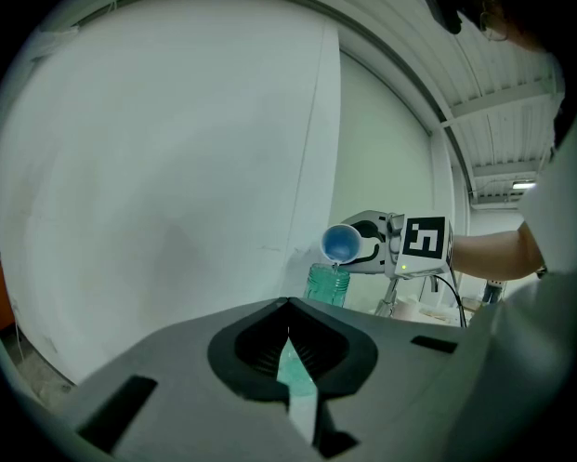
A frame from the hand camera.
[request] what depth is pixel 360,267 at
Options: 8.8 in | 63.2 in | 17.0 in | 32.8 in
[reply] 8.8 in
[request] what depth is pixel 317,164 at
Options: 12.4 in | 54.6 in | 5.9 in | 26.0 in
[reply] 12.4 in
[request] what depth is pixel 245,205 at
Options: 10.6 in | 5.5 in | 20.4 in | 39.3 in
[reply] 10.6 in
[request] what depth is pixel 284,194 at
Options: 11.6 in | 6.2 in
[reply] 11.6 in
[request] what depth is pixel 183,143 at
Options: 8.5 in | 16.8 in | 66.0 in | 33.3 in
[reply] 8.5 in
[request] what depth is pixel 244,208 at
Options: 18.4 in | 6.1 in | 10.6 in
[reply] 10.6 in
